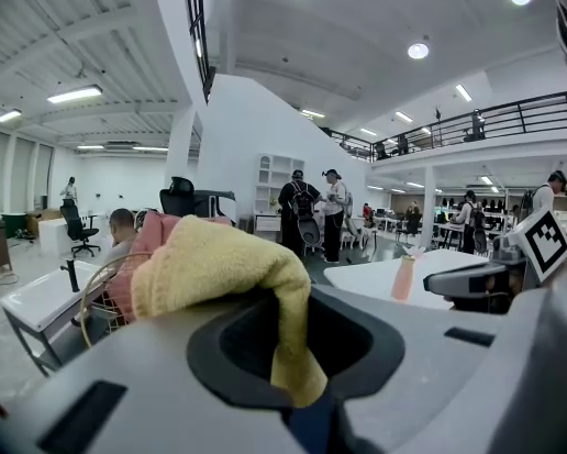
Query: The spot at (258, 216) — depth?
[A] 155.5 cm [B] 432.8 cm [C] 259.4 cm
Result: [C] 259.4 cm
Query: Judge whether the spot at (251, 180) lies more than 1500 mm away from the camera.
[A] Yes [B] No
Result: [A] Yes
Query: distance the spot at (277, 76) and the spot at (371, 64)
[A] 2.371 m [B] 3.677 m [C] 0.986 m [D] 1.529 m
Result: [B] 3.677 m
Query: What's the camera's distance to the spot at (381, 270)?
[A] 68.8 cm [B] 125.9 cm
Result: [A] 68.8 cm
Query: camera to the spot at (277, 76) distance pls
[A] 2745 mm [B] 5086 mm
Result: [B] 5086 mm
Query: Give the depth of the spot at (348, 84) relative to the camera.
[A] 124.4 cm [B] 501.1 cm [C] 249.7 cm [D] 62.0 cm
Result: [B] 501.1 cm
